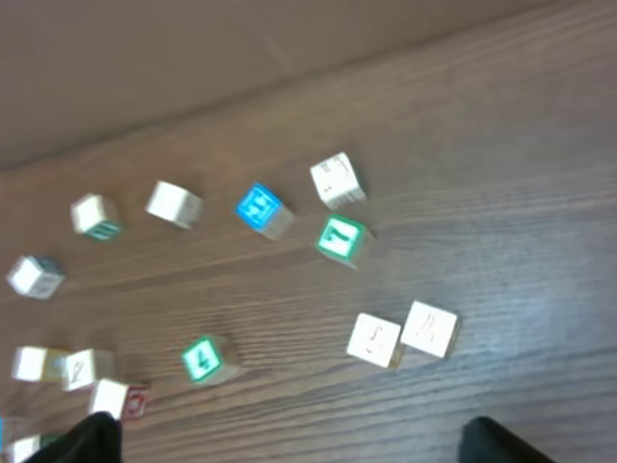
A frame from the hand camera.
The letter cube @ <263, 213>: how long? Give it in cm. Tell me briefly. Best guess, 4.2 centimetres.
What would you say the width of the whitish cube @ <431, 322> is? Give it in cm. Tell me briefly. Probably around 3.1 centimetres.
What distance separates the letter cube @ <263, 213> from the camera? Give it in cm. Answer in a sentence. It's roughly 38.5 centimetres from the lens.
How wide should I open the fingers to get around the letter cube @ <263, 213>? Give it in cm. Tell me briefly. About 3.0 centimetres, judging by the image.
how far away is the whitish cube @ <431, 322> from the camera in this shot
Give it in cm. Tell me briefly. Maybe 31.6 centimetres.
